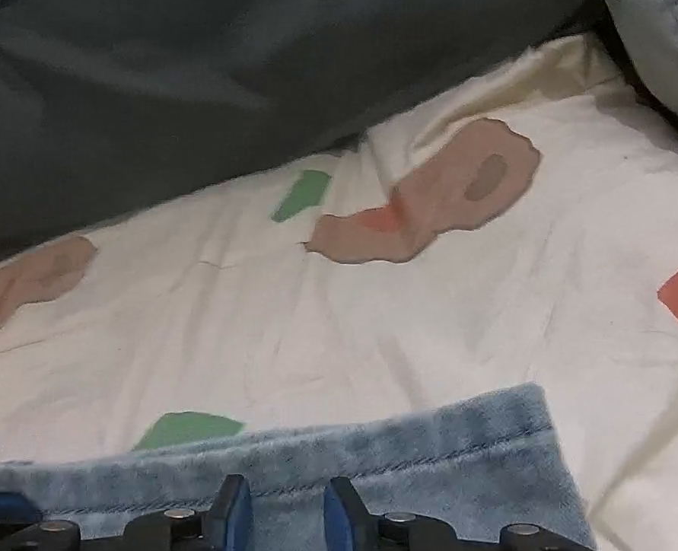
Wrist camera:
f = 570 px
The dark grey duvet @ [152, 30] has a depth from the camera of 331 millimeters.
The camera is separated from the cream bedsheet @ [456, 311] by 262 millimeters.
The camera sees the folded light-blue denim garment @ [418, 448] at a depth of 133 millimeters.
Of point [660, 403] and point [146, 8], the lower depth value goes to point [660, 403].
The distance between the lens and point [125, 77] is 343 millimeters.
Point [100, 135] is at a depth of 359 millimeters.
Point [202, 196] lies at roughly 389 millimeters from the camera.
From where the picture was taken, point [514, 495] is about 125 millimeters away.
